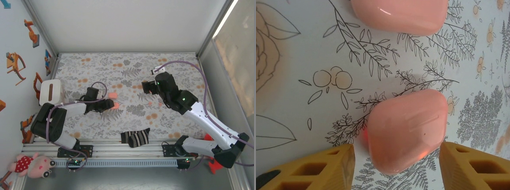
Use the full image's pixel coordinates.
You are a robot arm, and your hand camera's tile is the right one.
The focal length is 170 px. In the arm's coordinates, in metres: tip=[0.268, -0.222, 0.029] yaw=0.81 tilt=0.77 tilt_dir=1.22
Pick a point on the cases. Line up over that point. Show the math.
Cases: at (406, 129)
Where the gripper would land: (397, 151)
Error right in the picture ≈ 0.005 m
Error up in the picture ≈ 0.013 m
Picture right, in the arm's axes = (cos(yaw), sin(yaw)) = (cos(0.81), sin(0.81)) = (0.689, 0.724)
Picture up, in the arm's axes = (-sin(yaw), cos(yaw)) = (-0.724, 0.689)
Move = error right × picture right + error up × picture up = 0.005 × (0.689, 0.724) + 0.013 × (-0.724, 0.689) = (-0.006, 0.013) m
New position = tip + move = (0.268, -0.222) + (-0.006, 0.013) = (0.262, -0.209) m
Distance to move = √((-0.006)² + 0.013²) = 0.014 m
Lined up before moving (within 0.02 m)? 0.014 < 0.02, so yes
